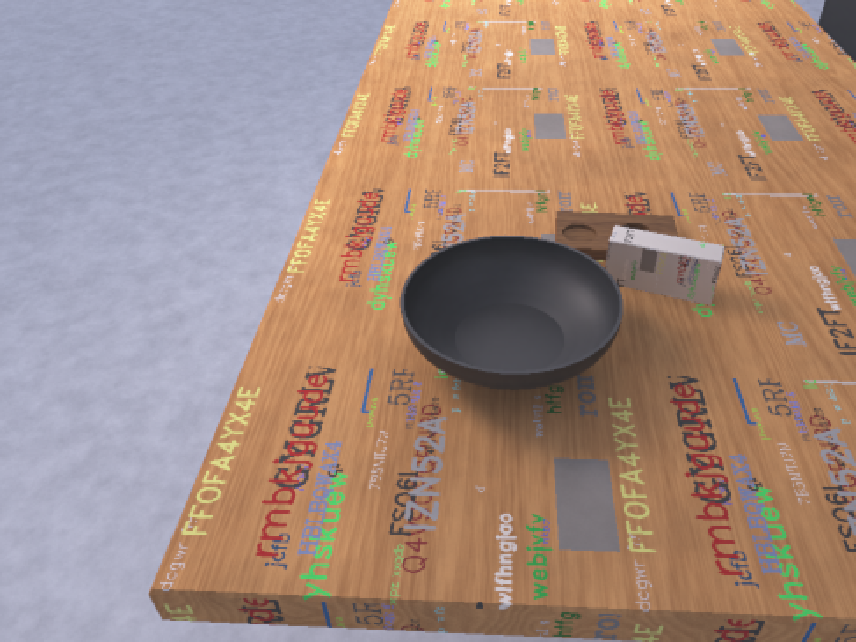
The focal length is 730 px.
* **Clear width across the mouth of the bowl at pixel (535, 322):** 14 centimetres
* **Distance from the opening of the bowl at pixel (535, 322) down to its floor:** 4 centimetres
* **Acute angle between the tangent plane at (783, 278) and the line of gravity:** 90 deg
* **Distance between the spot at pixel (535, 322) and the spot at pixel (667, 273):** 11 centimetres
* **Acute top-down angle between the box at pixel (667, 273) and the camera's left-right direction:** 23 deg
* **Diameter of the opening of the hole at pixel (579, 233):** 3 centimetres
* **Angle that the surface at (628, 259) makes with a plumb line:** 0 deg
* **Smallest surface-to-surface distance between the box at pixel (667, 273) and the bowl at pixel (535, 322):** 3 centimetres
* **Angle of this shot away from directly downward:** 50 deg
